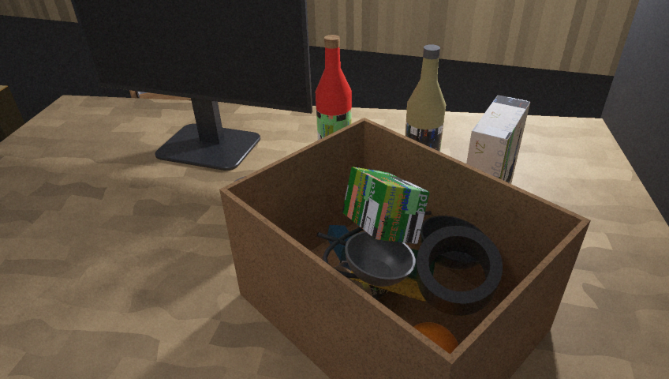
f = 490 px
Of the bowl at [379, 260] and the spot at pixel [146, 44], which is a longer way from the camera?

The spot at pixel [146, 44] lies farther out.

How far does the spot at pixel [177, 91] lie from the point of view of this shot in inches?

Roughly 45.3 inches from the viewpoint.

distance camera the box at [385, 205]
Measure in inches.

Depth: 24.3 inches.

